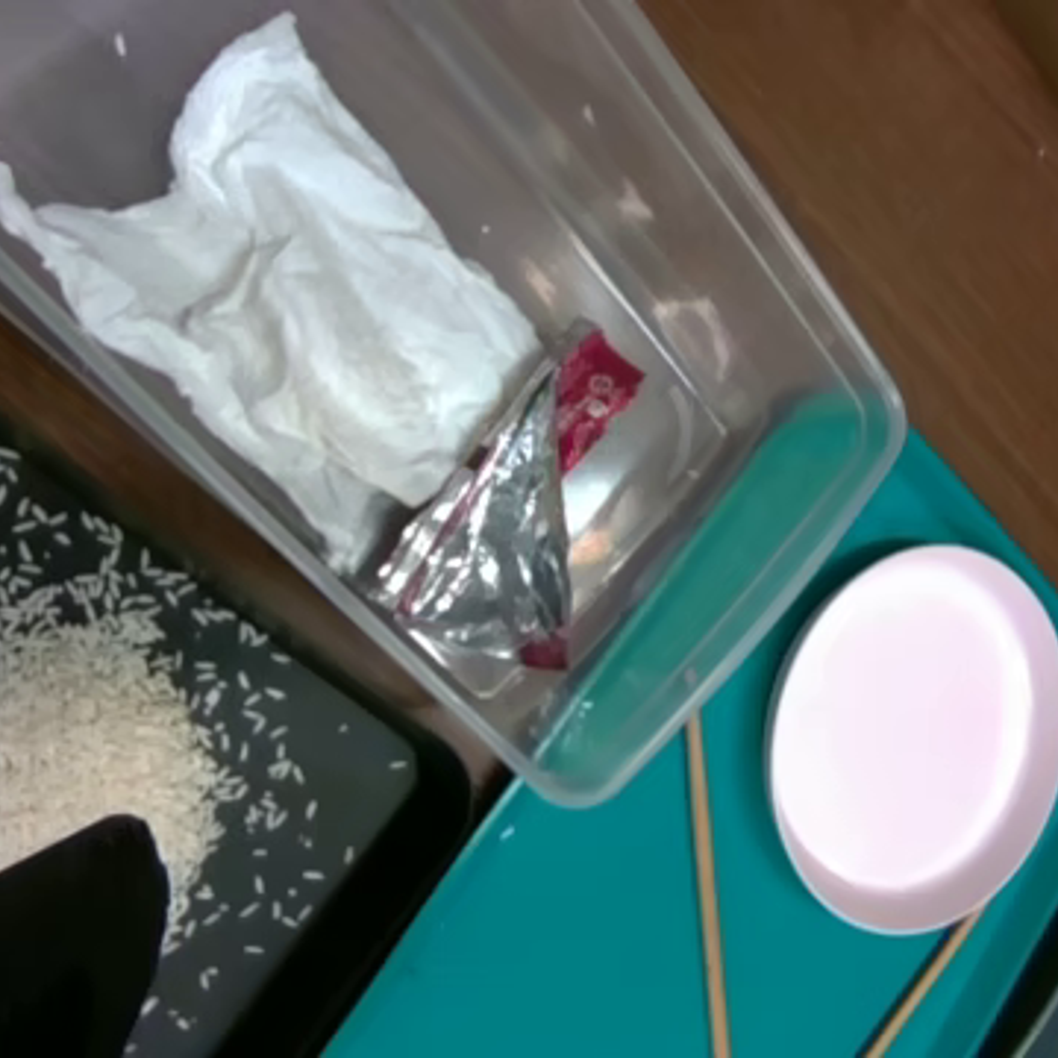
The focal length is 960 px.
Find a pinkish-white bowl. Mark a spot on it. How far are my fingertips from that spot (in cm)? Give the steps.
Where the fingertips would meet: pixel (612, 870), depth ≈ 9.5 cm
Pinkish-white bowl: pixel (924, 689), depth ≈ 47.5 cm
Forward = object depth − fingertip depth = 47.5 − 9.5 = 38.0 cm
Right of the fingertips ≈ 15.1 cm
Down from the fingertips ≈ 4.5 cm
Total distance = √(forward² + right² + down²) = √(38.0² + 15.1² + 4.5²) = 41.1 cm
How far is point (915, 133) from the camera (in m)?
0.467
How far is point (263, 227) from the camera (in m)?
0.314
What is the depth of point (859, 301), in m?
0.456
